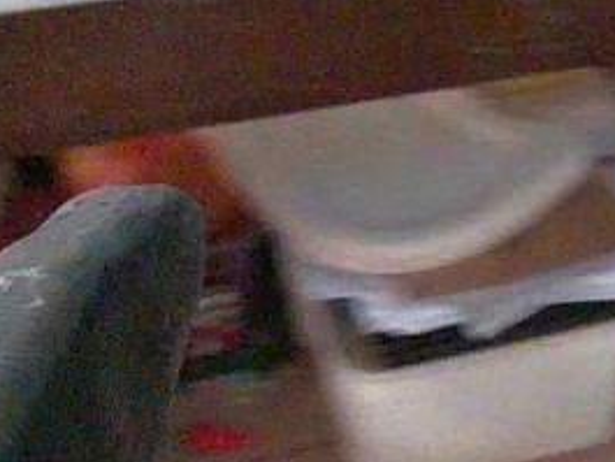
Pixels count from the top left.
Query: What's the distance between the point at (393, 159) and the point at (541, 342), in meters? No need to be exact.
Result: about 0.22 meters
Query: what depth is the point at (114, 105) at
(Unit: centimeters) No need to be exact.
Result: about 36 centimeters
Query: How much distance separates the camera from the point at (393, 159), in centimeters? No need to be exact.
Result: about 88 centimeters
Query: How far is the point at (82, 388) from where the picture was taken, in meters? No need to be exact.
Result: about 0.07 meters
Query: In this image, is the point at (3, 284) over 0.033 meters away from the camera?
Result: yes
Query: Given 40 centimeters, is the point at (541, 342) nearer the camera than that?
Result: no
